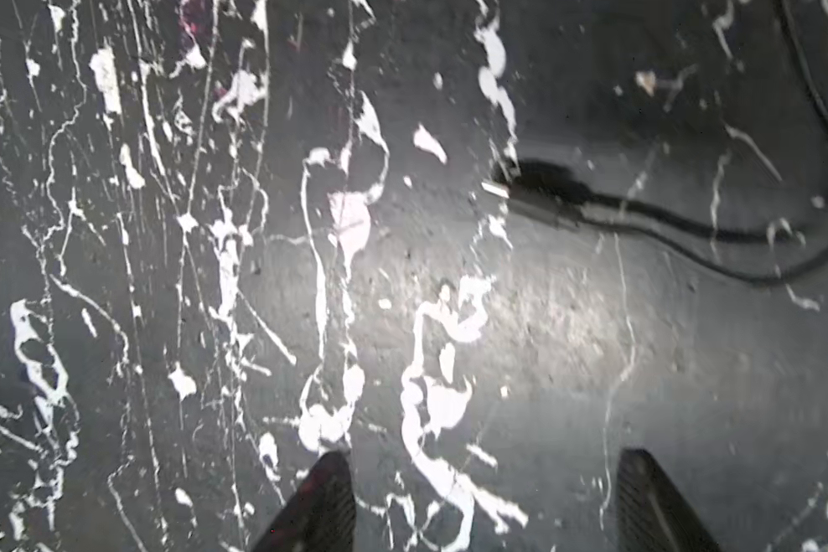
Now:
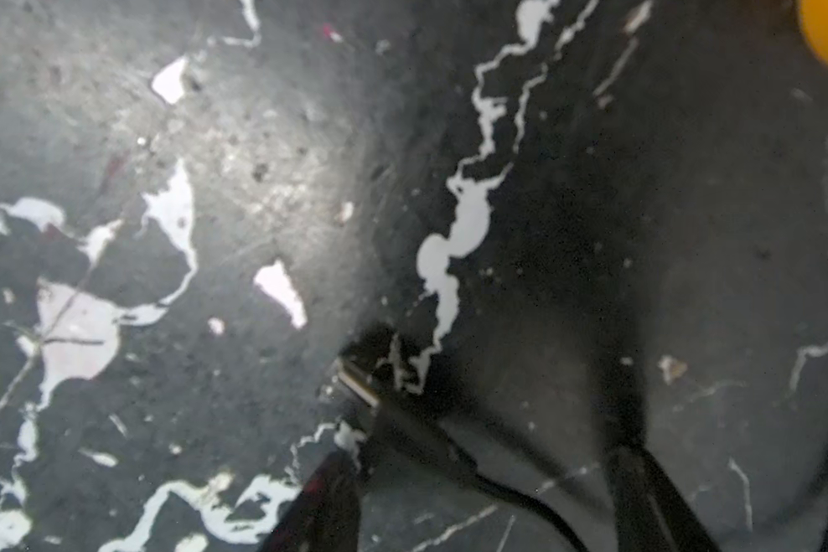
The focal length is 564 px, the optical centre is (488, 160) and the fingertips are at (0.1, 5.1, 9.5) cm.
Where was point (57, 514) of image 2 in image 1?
[374, 359]
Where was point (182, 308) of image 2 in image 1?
[390, 179]
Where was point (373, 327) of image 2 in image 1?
[479, 141]
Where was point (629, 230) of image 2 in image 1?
[572, 10]
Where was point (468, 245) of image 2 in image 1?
[500, 65]
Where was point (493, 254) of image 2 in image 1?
[514, 63]
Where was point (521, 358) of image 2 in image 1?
[560, 120]
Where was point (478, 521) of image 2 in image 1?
[598, 255]
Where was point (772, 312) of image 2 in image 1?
[679, 11]
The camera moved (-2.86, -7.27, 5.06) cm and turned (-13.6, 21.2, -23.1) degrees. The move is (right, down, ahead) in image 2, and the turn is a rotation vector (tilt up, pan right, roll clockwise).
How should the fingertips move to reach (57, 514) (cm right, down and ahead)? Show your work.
Match in image 1: (374, 359)
Lens distortion: small
With the camera's turn undone = (374, 359) rotated by (13.6, -21.2, 23.1) degrees = (88, 129)
Disparity in y = 129 - 514 = -385 px
Pixels from centre = 129 - 160 = -31 px
Depth = (focal length * move down - pixels from centre * move ahead) / disparity = (564 * (-7.27) - (-31) * 5.06) / (-385) = (-4100.28 - (-156.86)) / (-385) = -3943.42 / (-385) = 10.2 cm
Right of the camera ≈ -7.8 cm
Down from the camera ≈ 6.0 cm
Offset = (right, down, depth) - fingertips = (-7.8, 6.0, 10.2) - (0.1, 5.1, 9.5) = (-7.9, 0.9, 0.7) cm
If I closed now, would that point be between the fingertips? no
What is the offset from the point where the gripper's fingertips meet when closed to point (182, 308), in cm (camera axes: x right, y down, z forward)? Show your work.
Match in image 1: (390, 179)
Lens distortion: small
With the camera's turn undone = (390, 179) rotated by (13.6, -21.2, 23.1) degrees = (177, -57)
Disparity in y = -57 - 308 = -365 px
Pixels from centre = -57 - 160 = -217 px
Depth = (focal length * move down - pixels from centre * move ahead) / disparity = (564 * (-7.27) - (-217) * 5.06) / (-365) = (-4100.28 - (-1098.02)) / (-365) = -3002.26 / (-365) = 8.2 cm
Right of the camera ≈ -4.5 cm
Down from the camera ≈ 2.0 cm
Offset = (right, down, depth) - fingertips = (-4.5, 2.0, 8.2) - (0.1, 5.1, 9.5) = (-4.6, -3.1, -1.3) cm
If I closed now, would that point be between the fingertips? no
